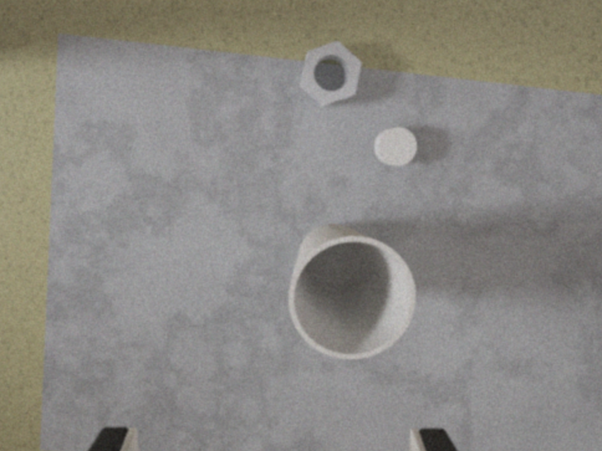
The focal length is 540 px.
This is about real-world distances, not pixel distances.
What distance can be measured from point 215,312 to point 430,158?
0.667ft

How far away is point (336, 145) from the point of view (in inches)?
15.84

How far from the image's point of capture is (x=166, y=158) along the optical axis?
39.8 cm

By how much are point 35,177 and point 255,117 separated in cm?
17.1

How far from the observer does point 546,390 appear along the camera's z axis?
1.448ft

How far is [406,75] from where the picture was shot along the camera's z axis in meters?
0.397

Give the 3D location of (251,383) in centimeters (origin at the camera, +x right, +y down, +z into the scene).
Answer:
(-3.9, 12.6, 42.9)

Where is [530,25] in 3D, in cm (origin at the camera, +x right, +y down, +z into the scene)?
(16.7, -14.6, 39.5)

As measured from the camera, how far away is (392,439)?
0.442 metres

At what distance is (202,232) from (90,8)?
0.181m

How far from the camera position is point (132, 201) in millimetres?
402

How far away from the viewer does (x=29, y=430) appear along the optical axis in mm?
428

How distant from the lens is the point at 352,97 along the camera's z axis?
0.397 m

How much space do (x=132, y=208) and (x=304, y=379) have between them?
191mm
